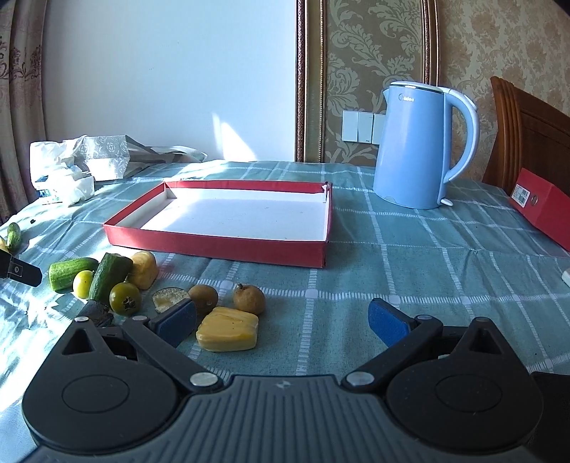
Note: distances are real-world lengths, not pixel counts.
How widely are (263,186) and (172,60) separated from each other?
66.9 centimetres

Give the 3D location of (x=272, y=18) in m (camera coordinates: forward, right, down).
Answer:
(0.598, -0.031, -0.654)

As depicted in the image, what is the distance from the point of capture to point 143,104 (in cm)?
79.3

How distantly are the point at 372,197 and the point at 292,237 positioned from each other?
8.92 inches

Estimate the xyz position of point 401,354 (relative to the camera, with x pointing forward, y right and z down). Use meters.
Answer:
(0.065, 0.033, 0.033)

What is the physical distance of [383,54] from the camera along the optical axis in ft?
1.872

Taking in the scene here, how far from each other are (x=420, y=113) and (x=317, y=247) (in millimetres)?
316

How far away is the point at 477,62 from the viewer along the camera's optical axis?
0.544 m

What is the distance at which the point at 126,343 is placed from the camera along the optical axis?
0.243ft

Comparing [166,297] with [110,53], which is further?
[110,53]

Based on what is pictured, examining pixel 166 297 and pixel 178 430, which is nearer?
pixel 178 430

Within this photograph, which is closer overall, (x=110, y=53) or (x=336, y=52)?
(x=336, y=52)

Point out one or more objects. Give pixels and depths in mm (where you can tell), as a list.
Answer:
- blue kettle (417, 146): 410 mm
- yellow fruit chunk (228, 329): 200 mm
- empty red tray (217, 246): 302 mm
- red box (545, 210)

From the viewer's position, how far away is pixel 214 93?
755mm

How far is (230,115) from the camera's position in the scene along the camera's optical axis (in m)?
0.791

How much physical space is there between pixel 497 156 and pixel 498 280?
0.609 m

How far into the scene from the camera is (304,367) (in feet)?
0.634

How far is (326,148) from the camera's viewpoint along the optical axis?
0.729 meters
